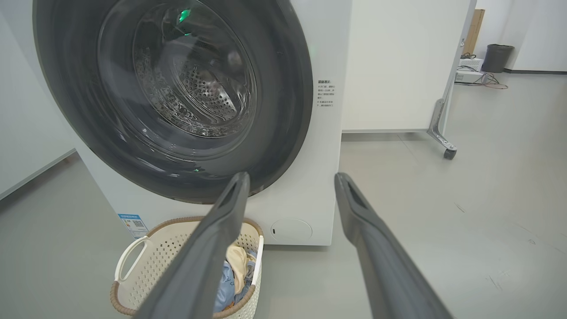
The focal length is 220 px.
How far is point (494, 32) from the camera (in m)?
2.34
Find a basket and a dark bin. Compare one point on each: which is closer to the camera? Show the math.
Basket: at (166, 237), depth ≈ 53.9 cm
Dark bin: at (499, 51), depth ≈ 223.5 cm
Comparison: 53.9 < 223.5
Closer: basket
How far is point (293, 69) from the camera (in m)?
0.31
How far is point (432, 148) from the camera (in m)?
1.05
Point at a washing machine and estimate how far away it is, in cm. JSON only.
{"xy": [196, 84], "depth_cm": 41.4}
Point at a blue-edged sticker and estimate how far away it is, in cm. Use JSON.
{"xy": [136, 227], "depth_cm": 59.1}
